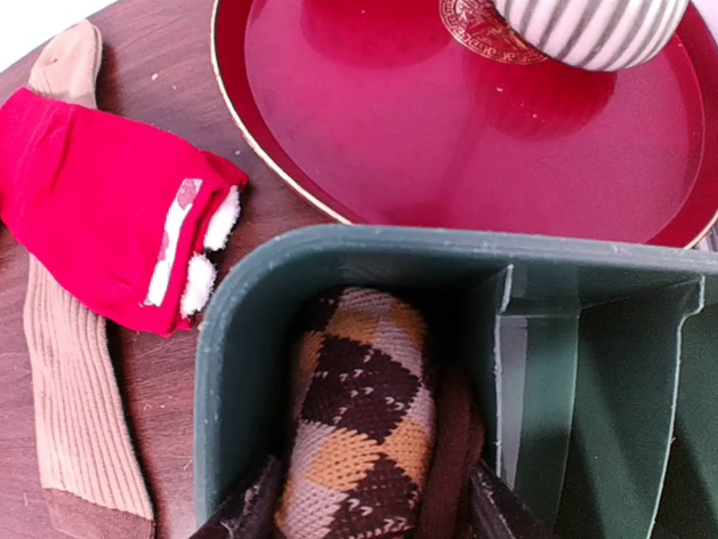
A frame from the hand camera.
distance from camera to the spot at pixel (671, 272), in millimetres? Format: JSON
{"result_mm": 74}

distance from camera to the spot at pixel (279, 266), in millimetres? Format: JSON
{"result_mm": 78}

distance from camera to the spot at pixel (87, 296), in millimetres? Format: JSON
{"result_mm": 147}

distance from camera to the spot at pixel (242, 13), in millimetres? Format: JSON
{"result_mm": 167}

distance from camera to the spot at pixel (338, 485), in millimetres? Format: JSON
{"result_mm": 72}

distance from camera to the spot at pixel (144, 126), in millimetres? Format: JSON
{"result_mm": 153}

